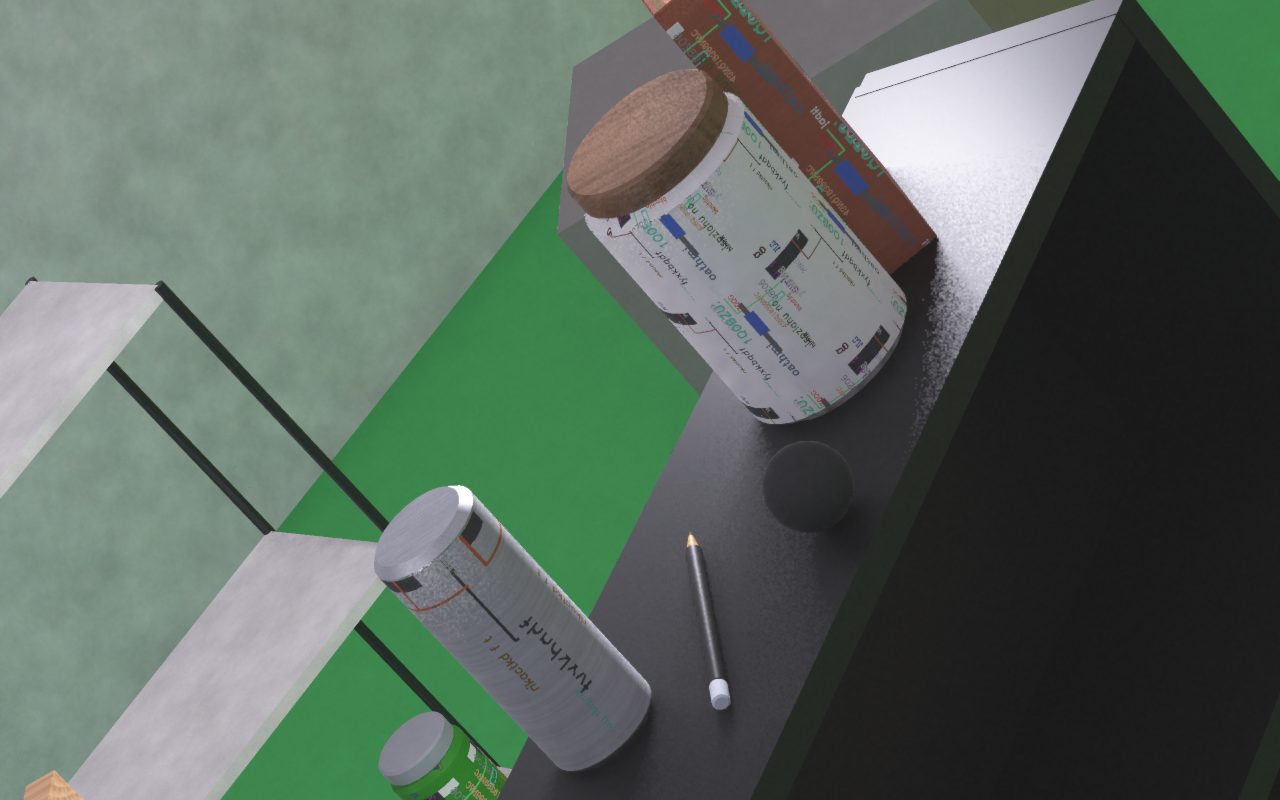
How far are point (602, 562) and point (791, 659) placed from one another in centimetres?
314.3

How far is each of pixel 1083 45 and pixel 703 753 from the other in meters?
0.43

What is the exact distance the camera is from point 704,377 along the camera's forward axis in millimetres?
4608

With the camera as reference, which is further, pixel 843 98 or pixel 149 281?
pixel 149 281

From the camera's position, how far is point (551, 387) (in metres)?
5.69

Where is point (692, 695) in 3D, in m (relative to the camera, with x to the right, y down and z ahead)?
(0.022, 0.126, 2.224)

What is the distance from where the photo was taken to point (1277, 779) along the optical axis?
8.747 ft

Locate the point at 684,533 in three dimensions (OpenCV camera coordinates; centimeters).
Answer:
(2.0, 6.0, 233.0)

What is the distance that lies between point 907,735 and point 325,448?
347.9cm

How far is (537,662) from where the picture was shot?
219.7cm

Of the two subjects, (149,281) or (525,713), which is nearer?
(525,713)

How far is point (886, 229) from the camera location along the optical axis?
7.774ft

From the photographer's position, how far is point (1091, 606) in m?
2.56

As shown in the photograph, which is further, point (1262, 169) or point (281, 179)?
point (281, 179)

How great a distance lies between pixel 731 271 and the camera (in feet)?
7.47

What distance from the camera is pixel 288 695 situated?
3661 mm

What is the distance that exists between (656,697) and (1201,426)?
0.48 meters

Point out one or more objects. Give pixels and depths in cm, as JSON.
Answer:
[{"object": "can", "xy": [513, 628], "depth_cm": 218.8}]
